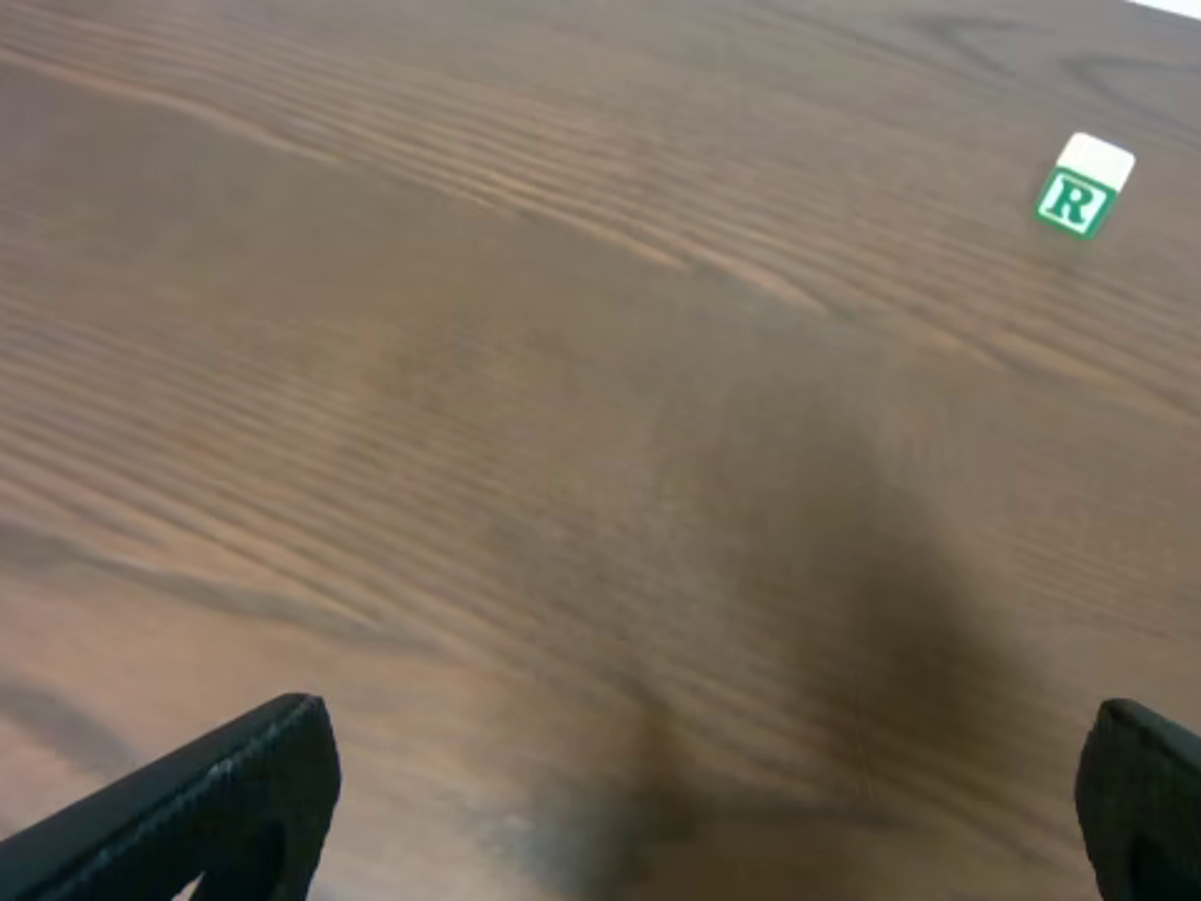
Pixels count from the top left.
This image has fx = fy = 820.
Operator: How about the block at <1087, 178>, does it exceed 1.7 cm across? (Y/N)
Robot: Y
